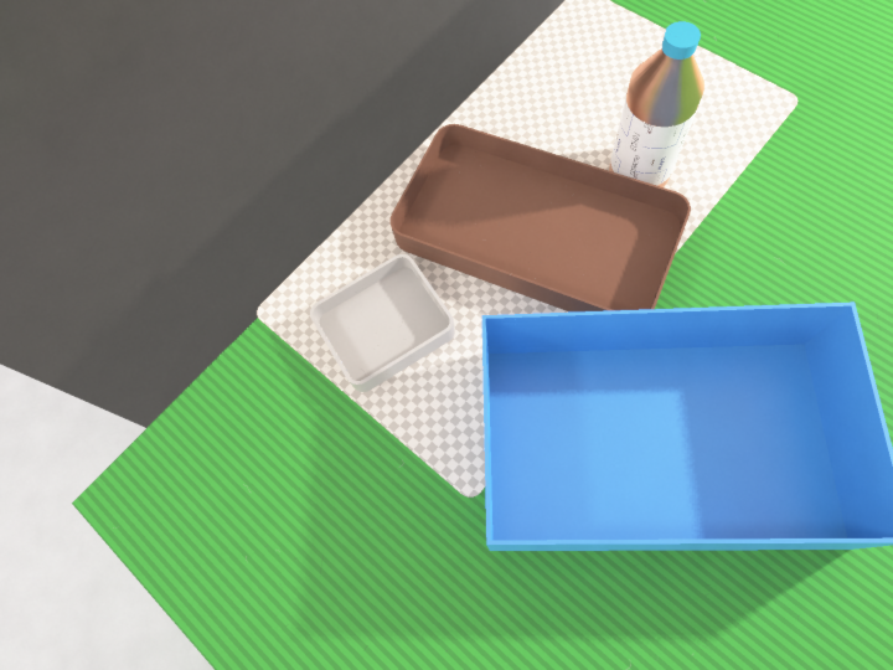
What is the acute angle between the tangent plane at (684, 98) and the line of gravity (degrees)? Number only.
30
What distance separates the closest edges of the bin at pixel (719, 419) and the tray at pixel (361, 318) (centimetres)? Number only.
3.8
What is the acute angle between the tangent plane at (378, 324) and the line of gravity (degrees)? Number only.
90
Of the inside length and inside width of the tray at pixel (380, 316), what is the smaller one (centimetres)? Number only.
9.9
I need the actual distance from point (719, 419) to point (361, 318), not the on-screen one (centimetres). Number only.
37.9
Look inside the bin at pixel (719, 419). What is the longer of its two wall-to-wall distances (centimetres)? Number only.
31.6
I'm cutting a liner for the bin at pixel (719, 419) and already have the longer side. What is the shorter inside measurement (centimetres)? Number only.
19.1
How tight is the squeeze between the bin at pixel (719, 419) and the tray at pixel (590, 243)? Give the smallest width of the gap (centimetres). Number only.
1.7
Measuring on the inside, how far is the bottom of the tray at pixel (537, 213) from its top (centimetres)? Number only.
3.4
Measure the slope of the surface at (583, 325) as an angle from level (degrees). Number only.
90
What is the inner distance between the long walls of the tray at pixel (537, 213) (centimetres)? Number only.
15.2
